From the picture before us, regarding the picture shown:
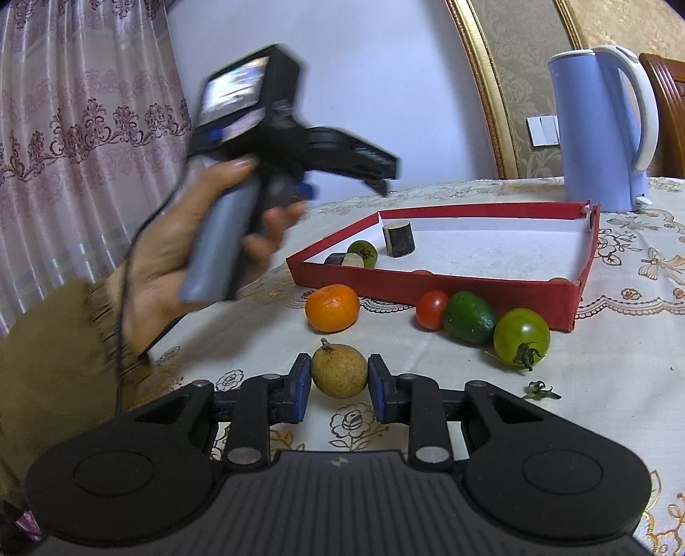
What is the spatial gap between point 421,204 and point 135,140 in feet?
4.075

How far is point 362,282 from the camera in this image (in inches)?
11.38

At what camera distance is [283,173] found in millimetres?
210

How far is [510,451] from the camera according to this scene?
52 millimetres

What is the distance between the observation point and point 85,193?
909mm

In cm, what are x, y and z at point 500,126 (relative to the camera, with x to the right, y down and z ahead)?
(46.8, -46.3, 76.1)

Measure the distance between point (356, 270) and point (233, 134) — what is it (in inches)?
6.42

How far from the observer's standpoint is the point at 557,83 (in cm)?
30.7

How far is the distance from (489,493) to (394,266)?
31.3 centimetres

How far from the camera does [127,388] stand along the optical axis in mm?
171

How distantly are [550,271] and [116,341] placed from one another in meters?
0.335

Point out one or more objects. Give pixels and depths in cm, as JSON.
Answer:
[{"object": "orange tangerine", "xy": [333, 308], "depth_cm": 25.0}, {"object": "green tomato", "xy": [521, 338], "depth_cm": 14.8}, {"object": "green avocado-like fruit", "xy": [470, 317], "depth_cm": 18.6}, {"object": "tomato stem", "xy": [540, 391], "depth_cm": 13.4}, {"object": "red tomato", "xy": [433, 309], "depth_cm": 21.7}, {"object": "white floor", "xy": [464, 258], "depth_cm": 31.3}]

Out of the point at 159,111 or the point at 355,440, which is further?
the point at 159,111

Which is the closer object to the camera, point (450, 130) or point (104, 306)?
point (104, 306)

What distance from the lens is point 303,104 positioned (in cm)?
107.5

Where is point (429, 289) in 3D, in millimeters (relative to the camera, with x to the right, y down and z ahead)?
(67, 3, 232)

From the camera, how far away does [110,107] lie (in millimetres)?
896

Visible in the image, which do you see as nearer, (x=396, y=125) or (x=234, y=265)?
(x=234, y=265)
